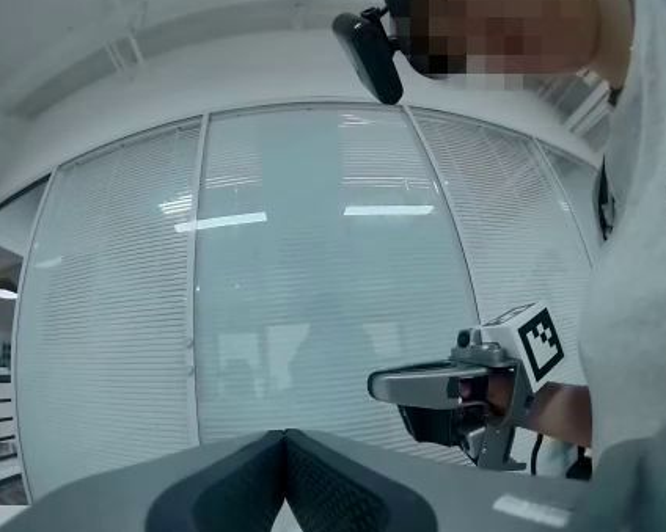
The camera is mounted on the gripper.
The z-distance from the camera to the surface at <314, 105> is 49.0 inches.
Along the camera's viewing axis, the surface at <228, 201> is 36.9 inches out.
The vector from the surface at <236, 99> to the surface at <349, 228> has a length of 41.0 inches.
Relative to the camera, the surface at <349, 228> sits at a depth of 37.5 inches.
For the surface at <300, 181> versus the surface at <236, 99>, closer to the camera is the surface at <300, 181>.
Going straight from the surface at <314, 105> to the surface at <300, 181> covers 22.9 inches.
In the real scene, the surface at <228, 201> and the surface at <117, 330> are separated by 27.8 inches, point to point.
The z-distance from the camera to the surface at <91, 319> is 26.2 inches.
